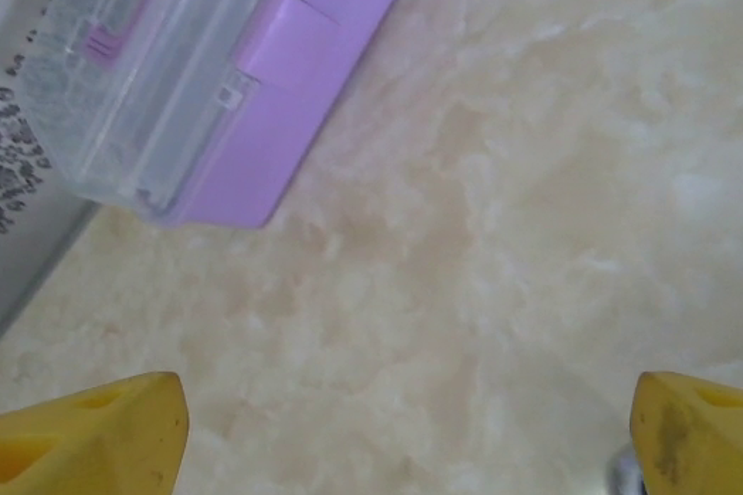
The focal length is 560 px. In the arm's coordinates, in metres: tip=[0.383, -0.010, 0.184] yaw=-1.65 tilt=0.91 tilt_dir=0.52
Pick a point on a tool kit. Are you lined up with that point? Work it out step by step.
Tool kit: pixel (236, 26)
Where the gripper would land if lowered vertically: (651, 360)
Gap right in the picture ≈ -0.165 m
Gap up in the picture ≈ 0.167 m
Picture right, in the arm's axes = (cos(yaw), sin(yaw)) = (cos(-1.65), sin(-1.65)) = (-0.079, -0.997)
Picture up, in the arm's axes = (-sin(yaw), cos(yaw)) = (0.997, -0.079)
Move = gap right * picture right + gap up * picture up = -0.165 * (-0.079, -0.997) + 0.167 * (0.997, -0.079) = (0.180, 0.151) m
New position = tip + move = (0.383, -0.010) + (0.180, 0.151) = (0.563, 0.141) m
Distance to move = sqrt(0.180^2 + 0.151^2) = 0.235 m
Lined up (within 0.02 m)? 0.235 >= 0.02, so no
